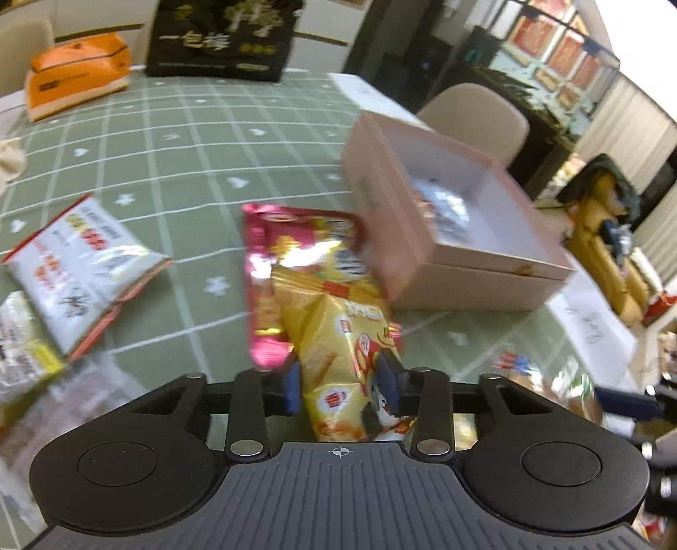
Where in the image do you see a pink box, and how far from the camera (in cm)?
(466, 271), 20.4 centimetres
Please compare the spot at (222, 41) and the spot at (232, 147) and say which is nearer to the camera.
the spot at (232, 147)
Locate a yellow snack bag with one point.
(345, 360)
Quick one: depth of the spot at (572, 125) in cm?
141.8 centimetres
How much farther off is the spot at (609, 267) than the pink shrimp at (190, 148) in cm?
I can't find the pink shrimp in this picture.
